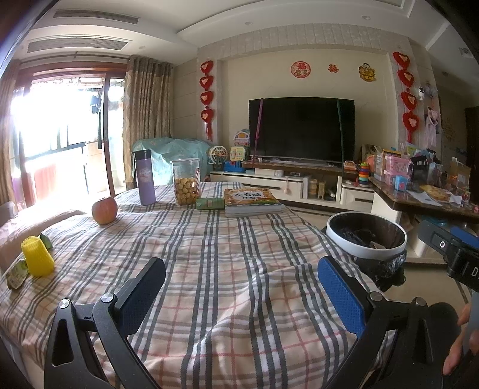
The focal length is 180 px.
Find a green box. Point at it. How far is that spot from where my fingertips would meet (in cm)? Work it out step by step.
Where the fingertips would meet: pixel (242, 253), depth ≈ 13.1 cm
Green box: pixel (210, 203), depth ≈ 54.8 cm
Ahead = object depth − fingertip depth = 54.8 − 13.1 = 41.7 cm
Right of the fingertips ≈ -9.6 cm
Down from the fingertips ≈ -3.9 cm
Total distance = √(ahead² + right² + down²) = √(41.7² + (-9.6)² + (-3.9)²) = 43.0 cm
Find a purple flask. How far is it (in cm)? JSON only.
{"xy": [144, 177], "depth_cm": 57.9}
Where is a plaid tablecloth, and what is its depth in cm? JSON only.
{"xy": [209, 254], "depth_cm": 32.9}
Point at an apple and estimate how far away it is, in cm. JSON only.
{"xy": [104, 210], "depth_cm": 44.0}
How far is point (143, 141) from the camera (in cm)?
222.8
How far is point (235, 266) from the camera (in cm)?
29.9
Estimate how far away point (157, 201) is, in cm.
64.3
